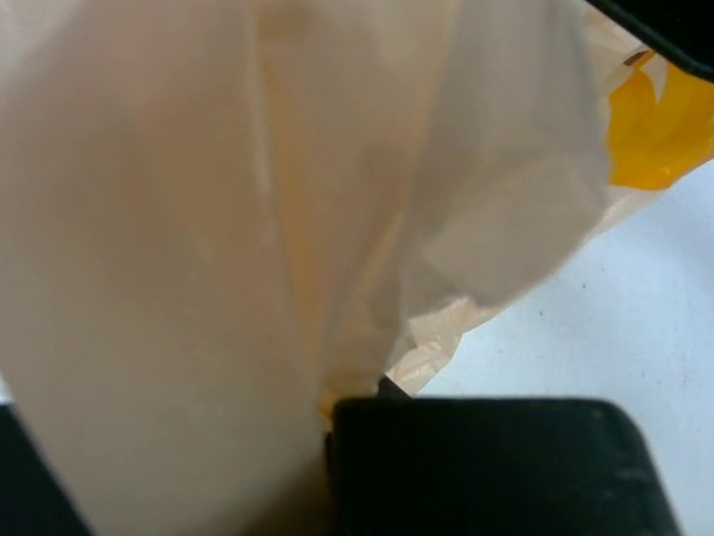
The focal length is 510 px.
Is it the surface at <539, 394> or the surface at <655, 348> that's farther from the camera?
surface at <655, 348>
Next: depth of the surface at <617, 320> minus depth of the surface at <428, 391>. Use cm. Just the number.
6.9
Distance of the surface at <675, 340> from the lens, in cm? Just the number.
33.6
From the camera, how far is the surface at <663, 269>, in cm? Just the number.
33.4
Depth of the surface at <682, 183> from the viewer, in cm? Just the number.
35.2
How far is the surface at <675, 340> away from the surface at <682, 183>, in cm? Just the number.
10.8
